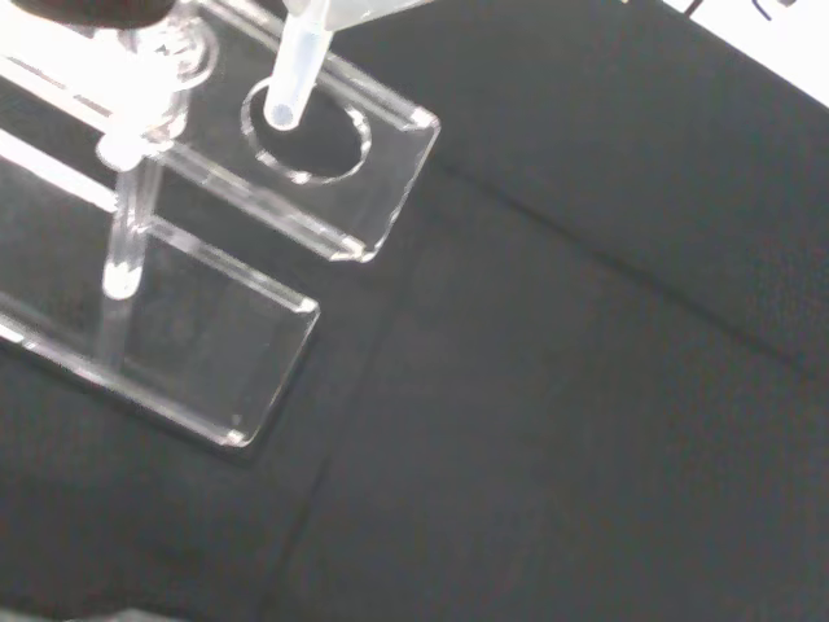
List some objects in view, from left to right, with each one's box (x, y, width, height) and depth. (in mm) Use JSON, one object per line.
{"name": "clear acrylic funnel stand", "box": [0, 3, 319, 444], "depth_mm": 420}
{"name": "clear acrylic funnel stand", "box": [0, 0, 439, 262], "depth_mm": 277}

